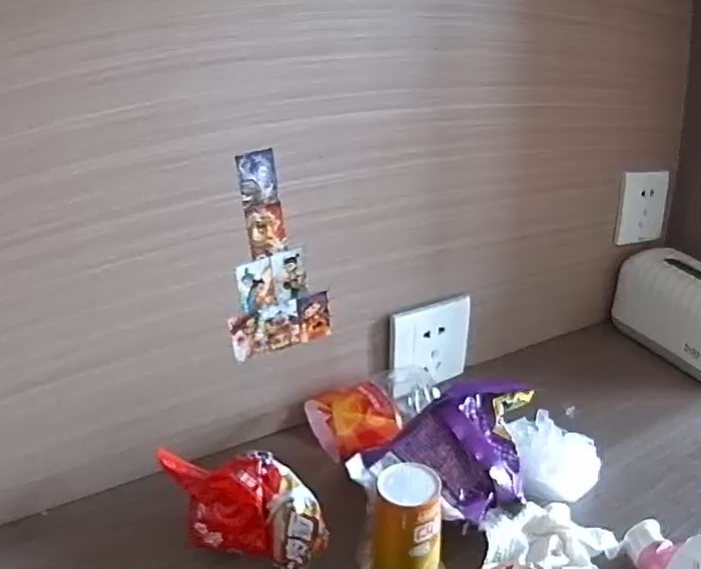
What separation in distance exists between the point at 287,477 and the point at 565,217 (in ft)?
1.277

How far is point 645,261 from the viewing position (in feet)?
2.106

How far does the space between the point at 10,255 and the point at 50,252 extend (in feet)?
0.090

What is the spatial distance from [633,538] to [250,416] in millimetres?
319

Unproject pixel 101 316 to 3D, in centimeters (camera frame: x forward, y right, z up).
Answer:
(40.9, -17.4, -1.7)

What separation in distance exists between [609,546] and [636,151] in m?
0.432

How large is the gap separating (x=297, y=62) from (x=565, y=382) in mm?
392

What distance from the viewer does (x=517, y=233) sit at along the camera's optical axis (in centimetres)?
57.5

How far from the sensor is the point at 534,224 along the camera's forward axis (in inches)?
22.91

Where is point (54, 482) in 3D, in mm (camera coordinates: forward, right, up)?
(429, -236, -148)

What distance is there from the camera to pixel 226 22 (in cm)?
37.9

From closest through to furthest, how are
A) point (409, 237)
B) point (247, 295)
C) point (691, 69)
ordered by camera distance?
point (247, 295) → point (409, 237) → point (691, 69)

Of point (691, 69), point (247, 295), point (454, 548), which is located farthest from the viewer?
point (691, 69)

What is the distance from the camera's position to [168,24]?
362 mm

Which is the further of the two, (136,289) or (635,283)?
(635,283)

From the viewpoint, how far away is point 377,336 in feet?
1.768

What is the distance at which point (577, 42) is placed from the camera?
0.525 metres

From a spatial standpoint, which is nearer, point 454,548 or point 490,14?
point 454,548

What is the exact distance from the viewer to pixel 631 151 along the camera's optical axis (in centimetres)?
61.4

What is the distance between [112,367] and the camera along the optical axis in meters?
0.426

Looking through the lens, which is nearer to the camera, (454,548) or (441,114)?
(454,548)

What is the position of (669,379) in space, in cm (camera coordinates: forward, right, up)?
(58.7, 33.9, -8.6)

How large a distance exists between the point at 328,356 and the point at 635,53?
1.462 feet
